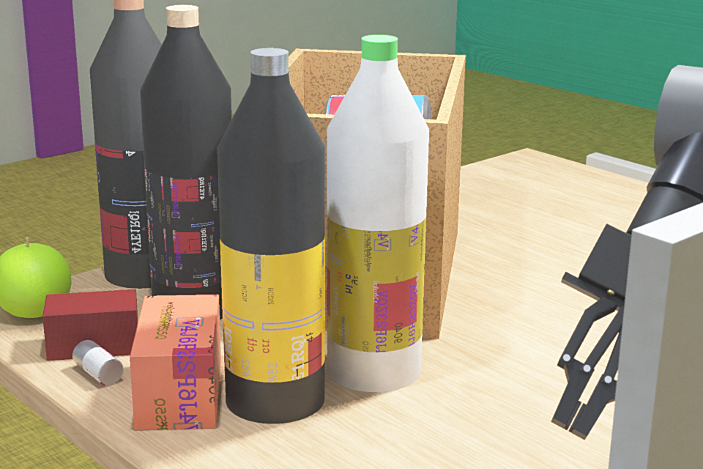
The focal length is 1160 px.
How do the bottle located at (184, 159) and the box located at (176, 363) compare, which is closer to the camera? the box
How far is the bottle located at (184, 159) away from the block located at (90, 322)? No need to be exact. 18 centimetres
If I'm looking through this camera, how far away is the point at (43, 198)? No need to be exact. 378 centimetres
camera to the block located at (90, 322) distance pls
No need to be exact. 109 centimetres
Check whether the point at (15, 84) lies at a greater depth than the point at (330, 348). yes
